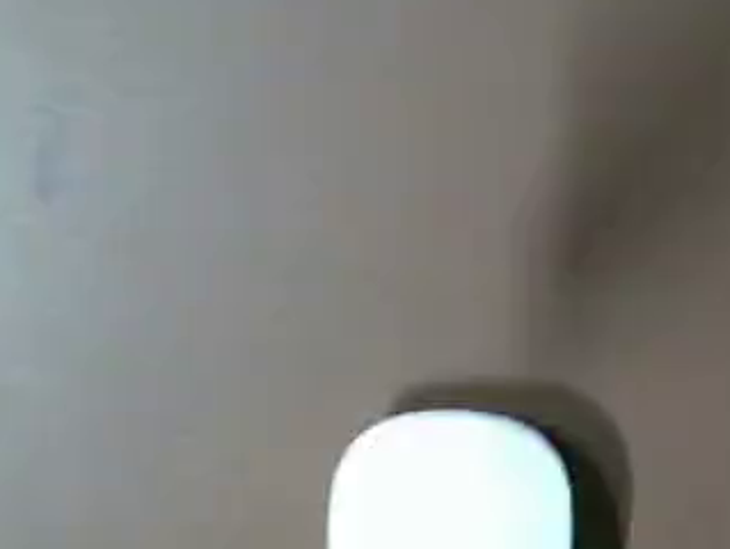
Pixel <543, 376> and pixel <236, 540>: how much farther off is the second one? 36 mm.
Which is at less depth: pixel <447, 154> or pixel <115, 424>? Pixel <447, 154>.
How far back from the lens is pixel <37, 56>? 179 mm.
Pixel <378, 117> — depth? 175 mm.
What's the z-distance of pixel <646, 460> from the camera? 204 mm.
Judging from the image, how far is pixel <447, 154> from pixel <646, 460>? 90 mm.
